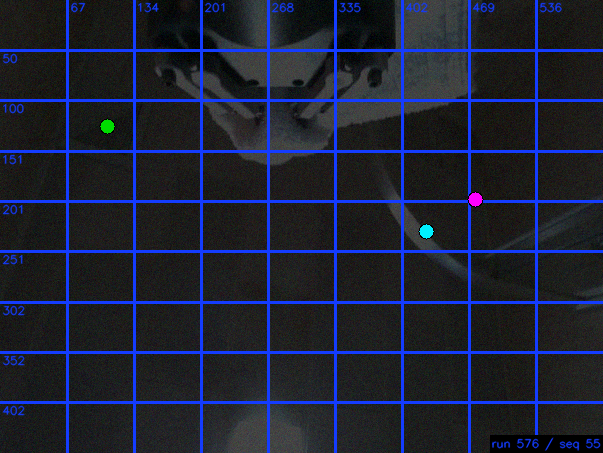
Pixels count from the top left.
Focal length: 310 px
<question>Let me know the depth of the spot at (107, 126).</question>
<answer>About 1.21 m.</answer>
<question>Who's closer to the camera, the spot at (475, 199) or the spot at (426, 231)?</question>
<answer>The spot at (426, 231).</answer>
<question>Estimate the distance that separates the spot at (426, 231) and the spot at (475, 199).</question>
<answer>About 0.82 m.</answer>
